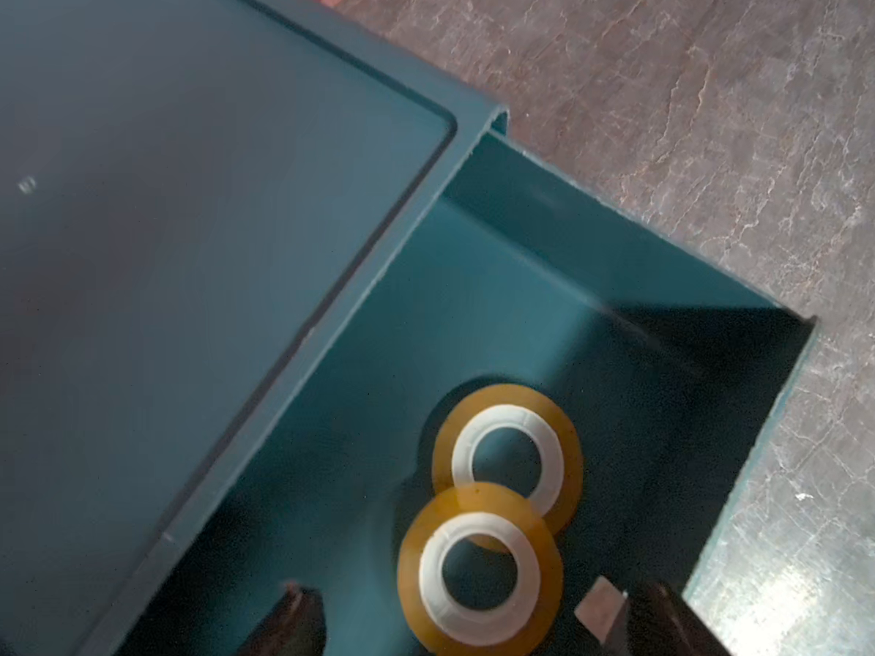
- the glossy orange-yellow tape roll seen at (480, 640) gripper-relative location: Right 0.0 inches, down 2.7 inches, forward 1.5 inches.
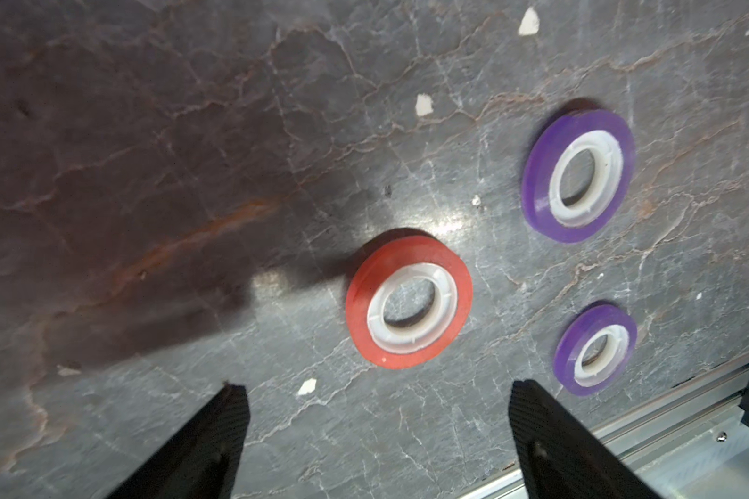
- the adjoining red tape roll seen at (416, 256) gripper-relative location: Right 0.6 inches, up 0.8 inches, forward 1.7 inches.
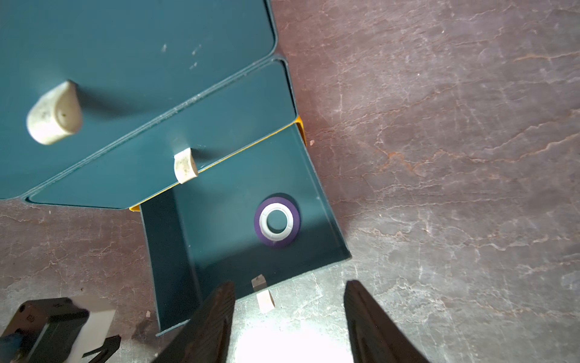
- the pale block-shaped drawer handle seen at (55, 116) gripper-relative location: Left 3.5 inches, up 2.9 inches, forward 0.6 inches.
